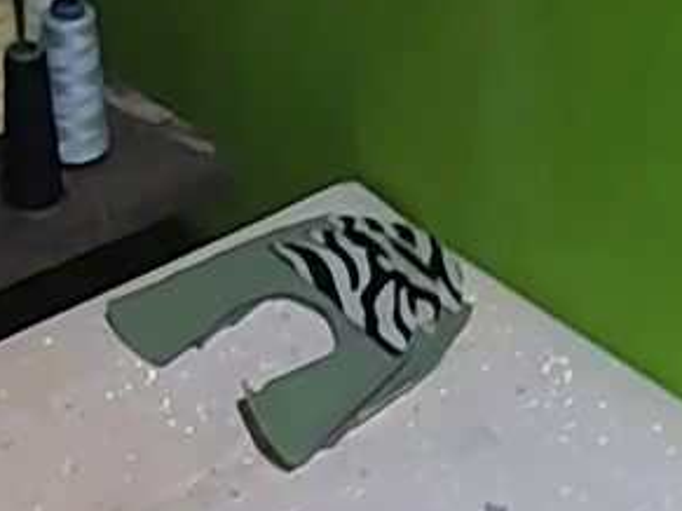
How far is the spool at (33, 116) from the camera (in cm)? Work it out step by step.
Endpoints: (33, 43), (31, 212)
Physical size: about 10.9 cm
Apparent size = sqrt((33 - 31)^2 + (212 - 43)^2) = 169 px
Focal length: about 1310 px
Depth = focal length * physical size / apparent size = 1310 * 10.9 / 169 = 84.5 cm
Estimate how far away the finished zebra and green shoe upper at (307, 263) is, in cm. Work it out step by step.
Endpoints: (149, 364), (435, 239)
Physical size: about 18.3 cm
Apparent size = sqrt((435 - 149)^2 + (364 - 239)^2) = 312 px
Depth = focal length * physical size / apparent size = 1310 * 18.3 / 312 = 76.8 cm
